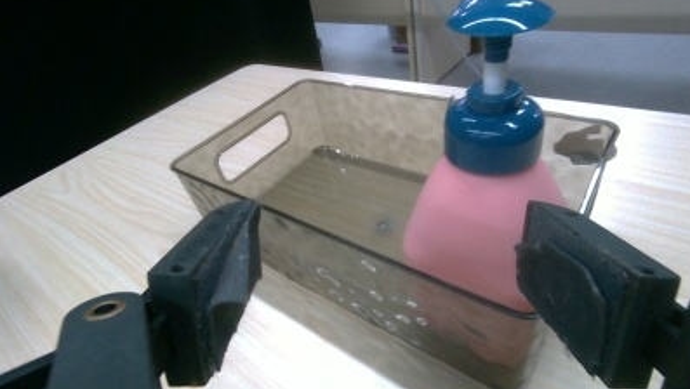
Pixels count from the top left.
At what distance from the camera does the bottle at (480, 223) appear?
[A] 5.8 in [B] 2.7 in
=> [A] 5.8 in
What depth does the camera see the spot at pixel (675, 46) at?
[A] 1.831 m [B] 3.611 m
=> [A] 1.831 m
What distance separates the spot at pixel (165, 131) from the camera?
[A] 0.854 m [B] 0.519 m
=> [B] 0.519 m
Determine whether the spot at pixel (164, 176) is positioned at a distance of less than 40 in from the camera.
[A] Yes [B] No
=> [A] Yes
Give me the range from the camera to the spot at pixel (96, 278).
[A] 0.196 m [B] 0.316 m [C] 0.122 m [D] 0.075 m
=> [B] 0.316 m
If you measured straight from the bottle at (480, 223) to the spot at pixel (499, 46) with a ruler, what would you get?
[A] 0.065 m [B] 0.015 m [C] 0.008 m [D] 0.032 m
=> [A] 0.065 m
